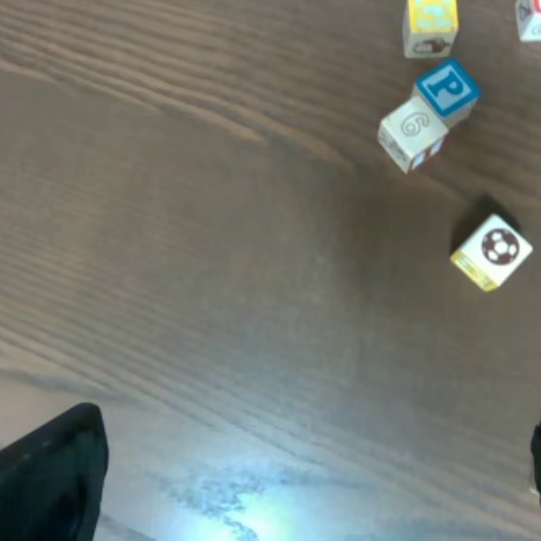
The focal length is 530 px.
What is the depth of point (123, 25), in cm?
37.4
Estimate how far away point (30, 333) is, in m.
0.332
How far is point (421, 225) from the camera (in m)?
0.336
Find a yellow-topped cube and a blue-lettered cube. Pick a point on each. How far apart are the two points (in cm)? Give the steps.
Yellow-topped cube: at (432, 13), depth ~ 33.1 cm
Blue-lettered cube: at (447, 87), depth ~ 32.1 cm
Offset across the image ~ 5.0 cm
Depth offset = 33.1 - 32.1 = 1.0 cm
Total distance = sqrt(offset across the image**2 + depth offset**2) = sqrt(5.0**2 + 1.0**2) = 5.1 cm
